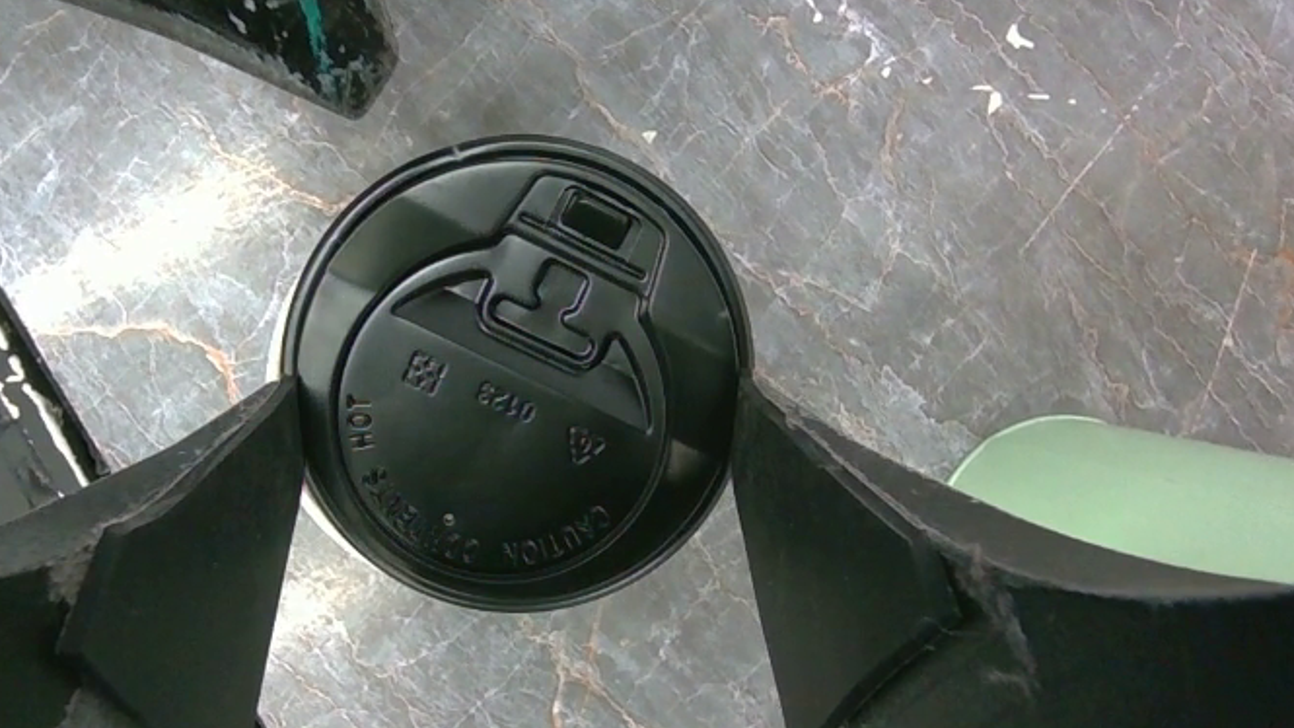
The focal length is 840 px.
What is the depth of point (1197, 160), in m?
0.310
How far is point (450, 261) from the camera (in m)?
0.147
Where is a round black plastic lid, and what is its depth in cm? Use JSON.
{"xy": [516, 326], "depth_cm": 14.6}
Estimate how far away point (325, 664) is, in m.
0.282
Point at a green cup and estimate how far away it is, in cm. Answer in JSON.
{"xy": [1193, 505], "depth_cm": 21.4}
